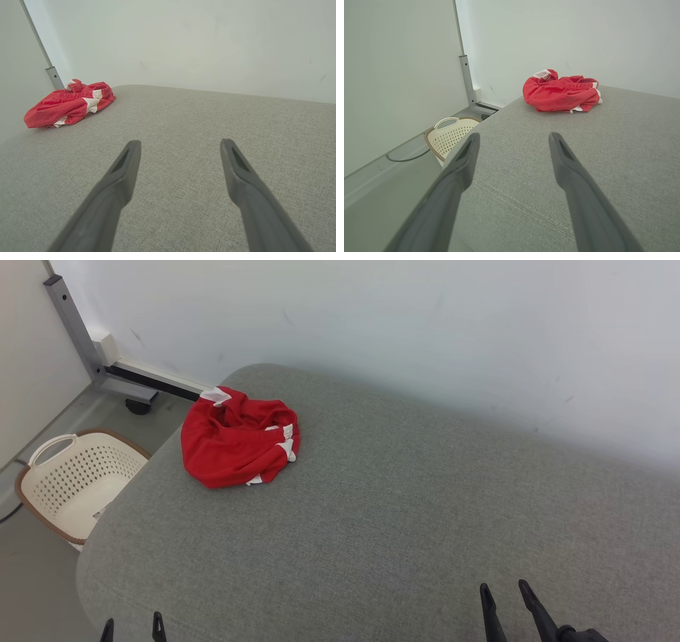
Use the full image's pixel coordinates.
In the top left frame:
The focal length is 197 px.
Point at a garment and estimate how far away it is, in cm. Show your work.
Location: (67, 104)
Edge pixels: (27, 125), (106, 83)
Apparent size = √((106 − 27)² + (125 − 83)²) = 89 px
Real size ≈ 18.9 cm
Depth = focal length × real size / apparent size = 197 × 18.9 / 89 = 41.8 cm
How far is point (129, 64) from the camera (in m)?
0.779
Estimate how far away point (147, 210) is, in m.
0.203
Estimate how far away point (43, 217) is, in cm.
22.7
